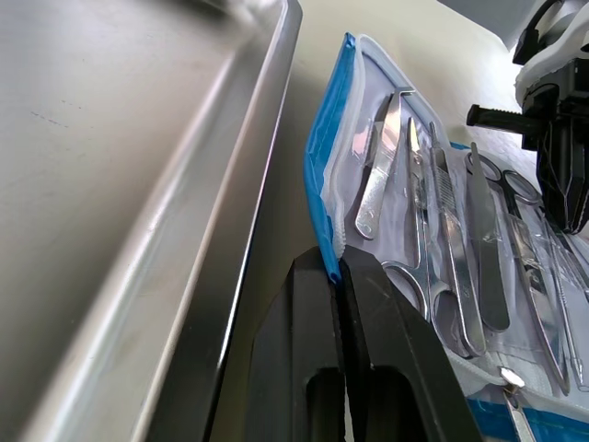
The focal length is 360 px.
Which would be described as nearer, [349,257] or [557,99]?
[349,257]

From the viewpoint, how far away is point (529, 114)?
0.715ft

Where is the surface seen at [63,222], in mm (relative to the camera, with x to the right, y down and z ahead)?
(-62, 1, 96)

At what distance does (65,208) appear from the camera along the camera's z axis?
0.323 feet

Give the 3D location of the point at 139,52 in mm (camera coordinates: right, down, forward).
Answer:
(-67, -72, 155)

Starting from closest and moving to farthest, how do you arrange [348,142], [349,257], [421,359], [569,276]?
[421,359] → [349,257] → [348,142] → [569,276]

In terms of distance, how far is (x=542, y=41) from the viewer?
8.87 inches

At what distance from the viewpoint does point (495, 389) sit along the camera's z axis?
101 millimetres

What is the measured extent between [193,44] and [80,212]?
11.2 centimetres

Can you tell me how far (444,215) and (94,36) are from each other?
0.16m

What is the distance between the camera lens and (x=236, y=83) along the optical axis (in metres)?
0.16

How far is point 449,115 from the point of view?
0.25 m

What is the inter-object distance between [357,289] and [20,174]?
3.81 inches

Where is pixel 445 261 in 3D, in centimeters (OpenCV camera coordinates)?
(5.3, 1.5, 12.7)

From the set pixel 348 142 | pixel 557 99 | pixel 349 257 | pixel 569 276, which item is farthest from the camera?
pixel 557 99

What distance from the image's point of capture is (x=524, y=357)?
0.11 m

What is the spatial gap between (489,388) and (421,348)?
0.06 m

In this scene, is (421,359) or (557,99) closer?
(421,359)

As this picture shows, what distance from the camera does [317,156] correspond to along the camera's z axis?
0.10 m

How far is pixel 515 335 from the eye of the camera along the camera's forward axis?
4.70 inches

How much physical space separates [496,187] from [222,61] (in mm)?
148

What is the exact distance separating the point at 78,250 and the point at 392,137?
0.12 m

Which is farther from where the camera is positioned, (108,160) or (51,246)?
(108,160)
